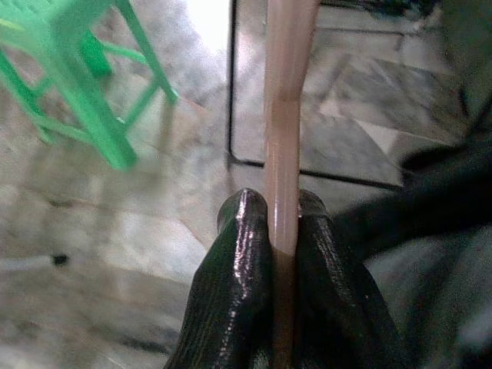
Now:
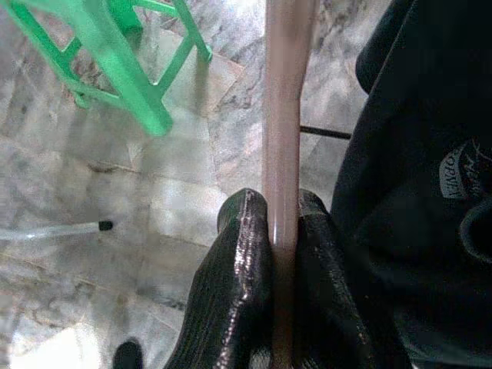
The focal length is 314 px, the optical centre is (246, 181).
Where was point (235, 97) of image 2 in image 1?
[198, 136]
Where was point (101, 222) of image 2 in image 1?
[54, 257]
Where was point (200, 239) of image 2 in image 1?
[160, 272]
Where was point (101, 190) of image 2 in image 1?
[58, 224]
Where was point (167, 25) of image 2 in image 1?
[136, 70]
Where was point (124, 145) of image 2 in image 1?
[86, 179]
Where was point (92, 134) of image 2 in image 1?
[54, 168]
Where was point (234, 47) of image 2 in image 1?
[198, 92]
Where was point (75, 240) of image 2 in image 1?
[24, 276]
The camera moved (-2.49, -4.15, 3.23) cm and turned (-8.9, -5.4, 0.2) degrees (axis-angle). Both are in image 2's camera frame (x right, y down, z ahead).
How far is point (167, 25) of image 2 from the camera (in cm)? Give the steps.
Same point in image 1: (136, 70)
Lens distortion: small
Without the rotation = (136, 70) rotated by (8.9, 5.4, -0.2) degrees = (161, 16)
Parallax in y = 16 - 25 = -9 px, too small to triangulate
Depth by eye ≈ 100.9 cm
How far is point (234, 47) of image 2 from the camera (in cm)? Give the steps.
Same point in image 1: (198, 92)
Lens distortion: small
Without the rotation = (198, 92) rotated by (8.9, 5.4, -0.2) degrees = (226, 38)
Parallax in y = 38 - 47 = -9 px, too small to triangulate
Depth by eye ≈ 95.8 cm
